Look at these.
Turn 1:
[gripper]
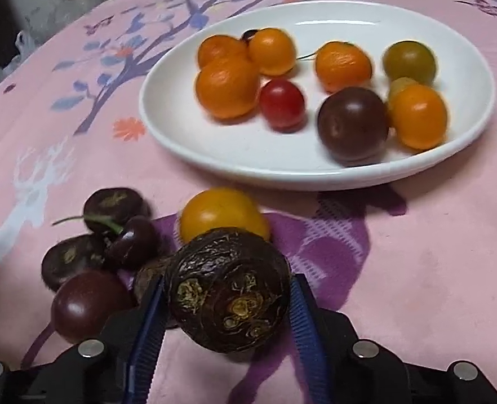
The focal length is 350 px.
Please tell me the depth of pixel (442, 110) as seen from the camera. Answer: ~6.1 inches
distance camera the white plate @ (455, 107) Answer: ~7.5 inches
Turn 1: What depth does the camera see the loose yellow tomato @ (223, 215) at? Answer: ~5.8 inches
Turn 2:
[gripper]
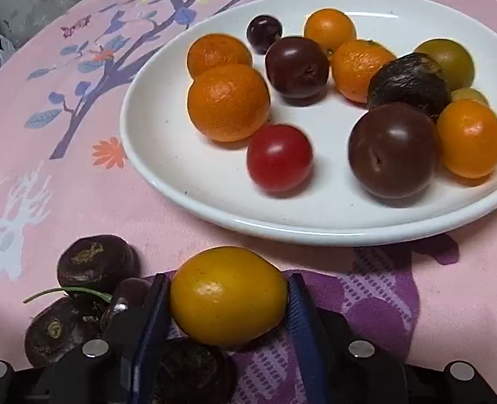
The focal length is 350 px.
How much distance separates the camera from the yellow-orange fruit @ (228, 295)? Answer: ~4.2 inches
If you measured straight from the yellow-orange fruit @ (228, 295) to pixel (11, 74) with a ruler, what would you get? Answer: ~19.8 inches
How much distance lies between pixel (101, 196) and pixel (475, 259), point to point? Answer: ~7.8 inches
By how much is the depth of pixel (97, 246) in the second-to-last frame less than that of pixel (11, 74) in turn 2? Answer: 9.2 inches
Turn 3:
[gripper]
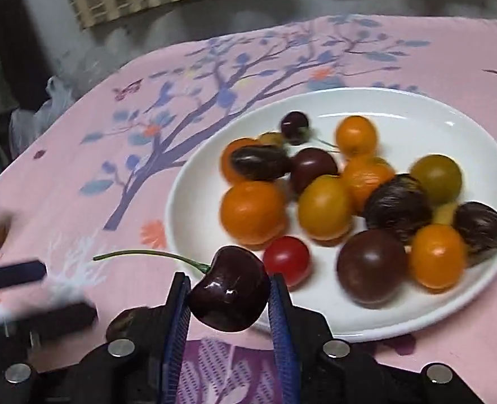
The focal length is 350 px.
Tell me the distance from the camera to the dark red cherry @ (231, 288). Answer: ~4.4 inches
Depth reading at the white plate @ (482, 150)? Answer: ~8.6 inches
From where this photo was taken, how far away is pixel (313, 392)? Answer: ~2.7 inches
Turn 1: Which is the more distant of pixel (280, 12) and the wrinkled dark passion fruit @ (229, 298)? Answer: pixel (280, 12)
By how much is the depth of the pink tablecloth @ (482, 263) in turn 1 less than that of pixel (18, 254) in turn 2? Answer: 1.9 inches
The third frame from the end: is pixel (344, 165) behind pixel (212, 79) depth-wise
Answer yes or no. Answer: no
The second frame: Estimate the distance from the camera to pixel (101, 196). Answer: ~7.6 inches
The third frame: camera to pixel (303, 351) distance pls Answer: ~3.2 inches
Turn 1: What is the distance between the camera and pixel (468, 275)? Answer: ~5.2 inches
